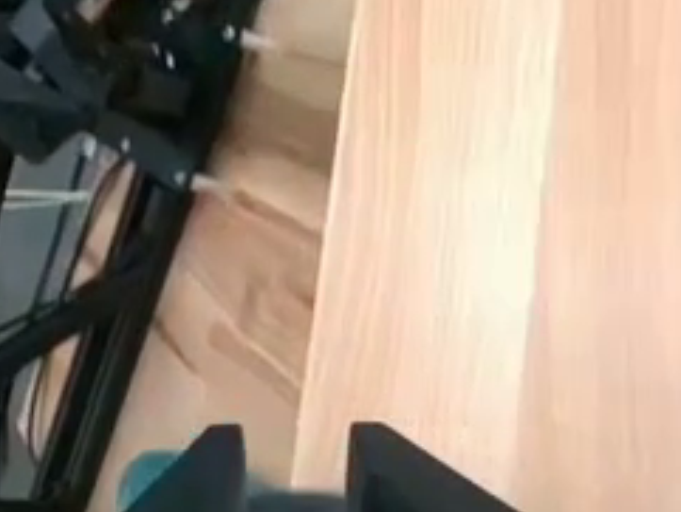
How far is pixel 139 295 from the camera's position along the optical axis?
705mm

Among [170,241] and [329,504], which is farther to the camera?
[170,241]

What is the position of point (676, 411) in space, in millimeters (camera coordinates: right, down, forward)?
(73, 35, 211)

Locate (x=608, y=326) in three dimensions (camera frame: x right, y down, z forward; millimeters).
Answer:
(63, 17, 229)

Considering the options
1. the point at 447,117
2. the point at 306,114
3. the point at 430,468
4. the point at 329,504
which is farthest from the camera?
the point at 306,114

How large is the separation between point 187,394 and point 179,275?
9.5cm

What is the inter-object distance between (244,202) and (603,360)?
0.438m

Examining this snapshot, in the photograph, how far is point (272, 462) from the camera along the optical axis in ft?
1.826

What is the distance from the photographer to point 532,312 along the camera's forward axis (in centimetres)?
24.7

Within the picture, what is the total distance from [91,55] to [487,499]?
16.39 inches

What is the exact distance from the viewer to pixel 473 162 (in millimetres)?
274

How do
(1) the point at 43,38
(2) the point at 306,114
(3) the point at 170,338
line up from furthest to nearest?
(3) the point at 170,338, (2) the point at 306,114, (1) the point at 43,38

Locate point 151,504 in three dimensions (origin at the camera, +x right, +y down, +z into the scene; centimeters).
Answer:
(-1.7, 2.2, 7.9)

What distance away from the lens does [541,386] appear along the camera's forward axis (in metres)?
0.239

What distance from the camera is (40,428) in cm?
80.8

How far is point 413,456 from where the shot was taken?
96 mm

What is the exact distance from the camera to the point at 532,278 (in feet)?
0.816

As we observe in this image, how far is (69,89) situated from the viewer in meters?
0.457

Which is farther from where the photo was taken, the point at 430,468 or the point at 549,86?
the point at 549,86

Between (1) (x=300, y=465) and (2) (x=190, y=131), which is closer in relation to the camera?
(1) (x=300, y=465)

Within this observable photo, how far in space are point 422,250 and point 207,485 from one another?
20.3 cm

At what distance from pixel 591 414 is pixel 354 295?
96 millimetres

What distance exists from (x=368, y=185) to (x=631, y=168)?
9.5 cm
